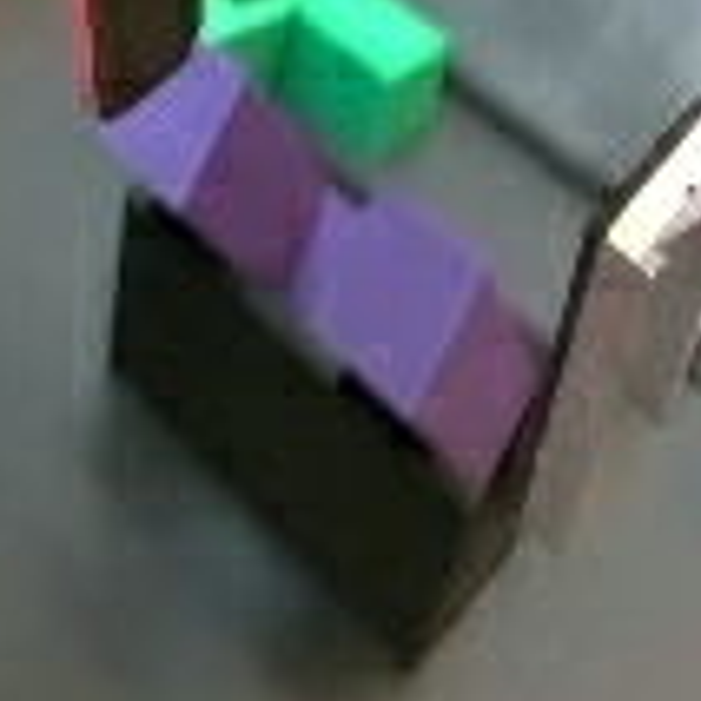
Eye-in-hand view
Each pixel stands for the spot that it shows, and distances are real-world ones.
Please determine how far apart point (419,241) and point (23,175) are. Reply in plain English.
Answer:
That's roughly 7.6 in.
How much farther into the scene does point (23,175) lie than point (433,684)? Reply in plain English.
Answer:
Looks like 3.6 in.
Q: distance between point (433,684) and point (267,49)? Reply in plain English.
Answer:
Around 9.1 in, point to point.
